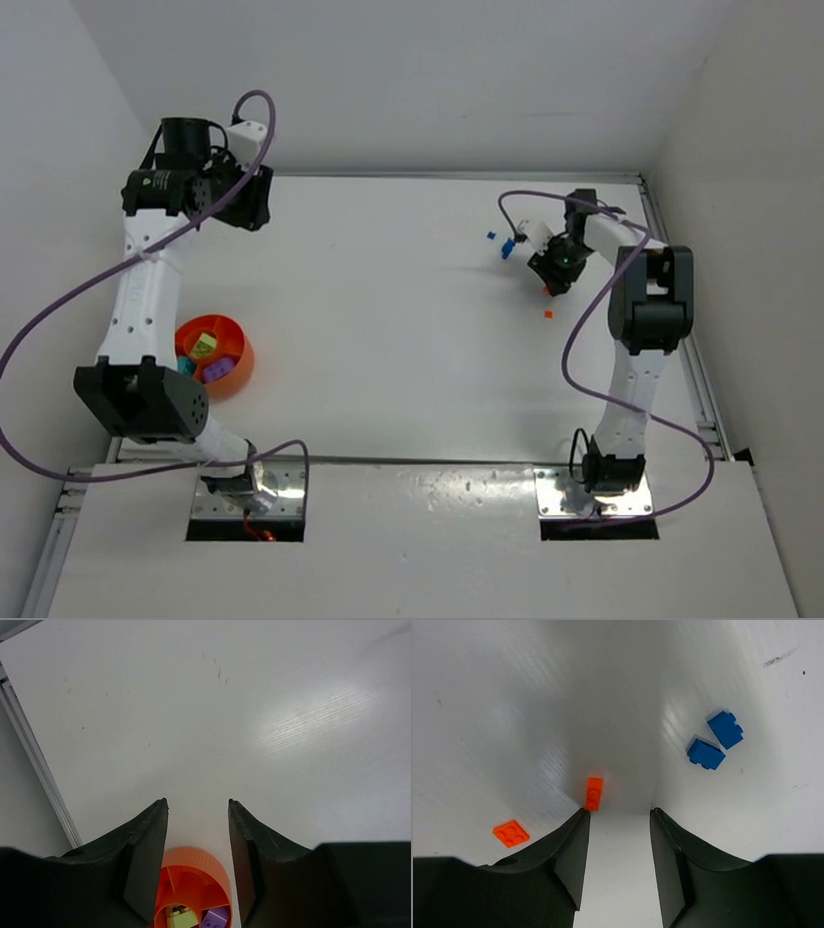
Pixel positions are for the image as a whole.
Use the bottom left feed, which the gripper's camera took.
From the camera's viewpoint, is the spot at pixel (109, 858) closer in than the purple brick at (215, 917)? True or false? True.
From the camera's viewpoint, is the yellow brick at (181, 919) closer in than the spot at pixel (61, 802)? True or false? True.
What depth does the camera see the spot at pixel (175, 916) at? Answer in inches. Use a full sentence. The camera is separated from the spot at pixel (175, 916) by 12.9 in.
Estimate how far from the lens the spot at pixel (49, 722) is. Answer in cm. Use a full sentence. The distance from the camera to the spot at pixel (49, 722) is 45.0 cm.
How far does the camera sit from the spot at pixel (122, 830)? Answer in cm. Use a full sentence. The spot at pixel (122, 830) appears at a camera distance of 9.7 cm.
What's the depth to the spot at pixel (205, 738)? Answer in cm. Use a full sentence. The z-distance from the camera to the spot at pixel (205, 738) is 43.1 cm.
